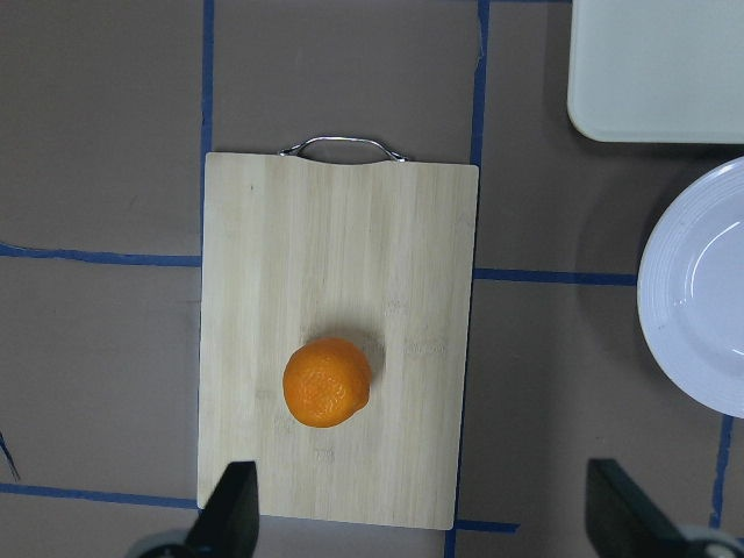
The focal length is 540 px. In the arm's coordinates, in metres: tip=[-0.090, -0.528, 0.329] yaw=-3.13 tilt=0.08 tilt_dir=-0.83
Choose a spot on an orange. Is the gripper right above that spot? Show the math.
Orange: at (328, 380)
Where the gripper would land: (411, 325)
Gap right in the image ≈ -0.065 m
Gap up in the image ≈ -0.032 m
Image right, in the arm's axes = (cos(yaw), sin(yaw)) = (cos(-3.13), sin(-3.13)) = (-1.000, -0.012)
Image up, in the arm's axes = (-sin(yaw), cos(yaw)) = (0.012, -1.000)
Move = gap right · image right + gap up · image up = -0.065 · (-1.000, -0.012) + (-0.032) · (0.012, -1.000) = (0.065, 0.033) m
Goal = tip + move = (-0.090, -0.528) + (0.065, 0.033) = (-0.025, -0.495) m
Length of the move = √(0.065² + 0.033²) = 0.073 m
Lined up (within 0.02 m)? 0.073 ≥ 0.02, so no
